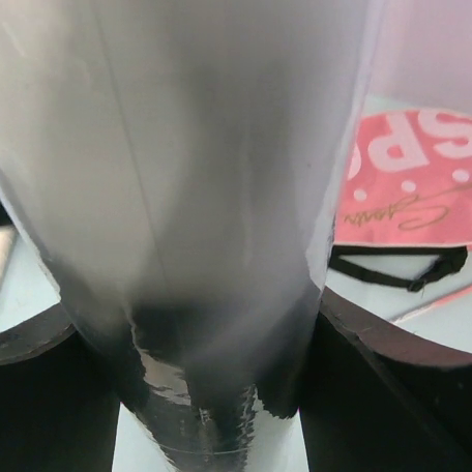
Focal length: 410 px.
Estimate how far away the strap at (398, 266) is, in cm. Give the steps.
Actual size ≈ 5.0 cm
Edge pixels: (398, 248), (398, 287)
Size in pixels = 287 - 248 = 39 px
Depth = focal length * actual size / size in pixels = 410 * 5.0 / 39 = 52.6 cm
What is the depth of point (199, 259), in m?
0.063
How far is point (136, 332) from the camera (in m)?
0.074
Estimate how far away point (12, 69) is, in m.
0.047
